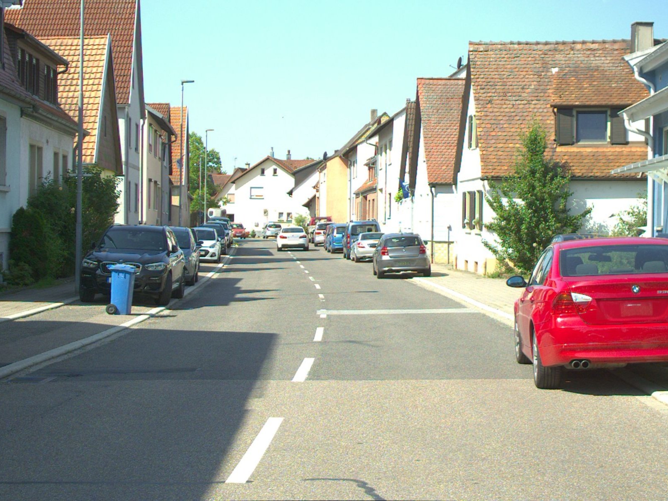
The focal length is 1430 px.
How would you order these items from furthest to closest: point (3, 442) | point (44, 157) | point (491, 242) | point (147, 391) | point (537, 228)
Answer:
point (491, 242)
point (537, 228)
point (44, 157)
point (147, 391)
point (3, 442)

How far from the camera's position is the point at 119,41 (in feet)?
172

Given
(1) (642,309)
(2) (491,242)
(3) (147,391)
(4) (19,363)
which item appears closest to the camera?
(1) (642,309)

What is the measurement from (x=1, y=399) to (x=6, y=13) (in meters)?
21.9

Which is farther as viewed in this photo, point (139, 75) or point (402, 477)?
point (139, 75)

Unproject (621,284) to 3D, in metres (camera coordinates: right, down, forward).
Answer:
(2.64, 0.31, 13.14)

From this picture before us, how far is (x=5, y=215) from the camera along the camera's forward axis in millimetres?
33583

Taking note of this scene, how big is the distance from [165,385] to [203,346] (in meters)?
5.66

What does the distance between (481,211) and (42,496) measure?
42.3 meters

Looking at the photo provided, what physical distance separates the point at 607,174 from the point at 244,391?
32.1 metres

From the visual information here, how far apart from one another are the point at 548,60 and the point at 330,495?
40.8 m

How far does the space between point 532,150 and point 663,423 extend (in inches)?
1359

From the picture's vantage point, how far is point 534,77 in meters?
47.5

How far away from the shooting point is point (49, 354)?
1787 centimetres

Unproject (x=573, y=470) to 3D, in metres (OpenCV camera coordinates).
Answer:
(1.58, 1.45, 9.48)

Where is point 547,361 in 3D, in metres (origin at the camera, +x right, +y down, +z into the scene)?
(2.01, 1.04, 13.48)

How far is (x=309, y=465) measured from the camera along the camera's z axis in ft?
31.2

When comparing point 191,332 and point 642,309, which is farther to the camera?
point 191,332

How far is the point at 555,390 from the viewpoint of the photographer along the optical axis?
44.8 feet

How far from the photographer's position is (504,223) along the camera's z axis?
149 feet

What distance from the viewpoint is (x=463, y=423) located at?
11.9 metres

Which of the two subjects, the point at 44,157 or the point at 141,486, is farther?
the point at 44,157

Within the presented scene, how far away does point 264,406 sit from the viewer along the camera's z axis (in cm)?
1290
